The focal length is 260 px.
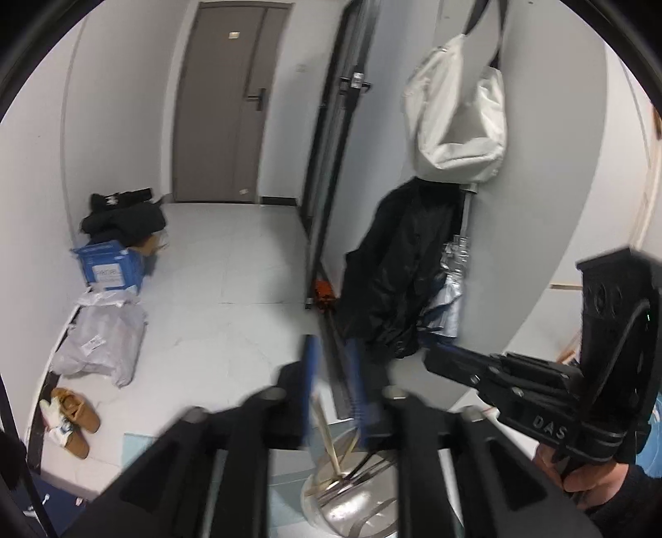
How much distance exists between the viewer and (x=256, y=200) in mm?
2257

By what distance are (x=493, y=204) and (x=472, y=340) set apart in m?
0.26

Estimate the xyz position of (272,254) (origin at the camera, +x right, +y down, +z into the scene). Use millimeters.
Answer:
(-353, -174, 1548)

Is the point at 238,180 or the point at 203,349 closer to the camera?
the point at 203,349

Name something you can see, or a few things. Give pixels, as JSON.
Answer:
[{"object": "steel cup", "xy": [352, 500]}]

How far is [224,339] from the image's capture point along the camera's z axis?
93.6 cm

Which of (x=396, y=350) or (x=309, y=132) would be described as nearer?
(x=396, y=350)

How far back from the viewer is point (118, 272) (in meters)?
0.87

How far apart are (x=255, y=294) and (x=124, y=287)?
26.81 inches

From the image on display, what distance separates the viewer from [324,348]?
1.00m

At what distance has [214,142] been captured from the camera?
1829mm

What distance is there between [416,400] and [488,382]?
63 millimetres

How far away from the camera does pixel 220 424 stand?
6.8 cm

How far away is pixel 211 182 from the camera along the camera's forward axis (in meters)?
2.04

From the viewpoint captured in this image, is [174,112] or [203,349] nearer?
[203,349]

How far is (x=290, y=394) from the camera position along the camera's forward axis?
0.08 meters

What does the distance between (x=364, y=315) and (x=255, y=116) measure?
2.08 meters

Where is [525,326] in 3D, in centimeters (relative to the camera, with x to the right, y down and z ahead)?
(33.4, 7.6, 33.8)
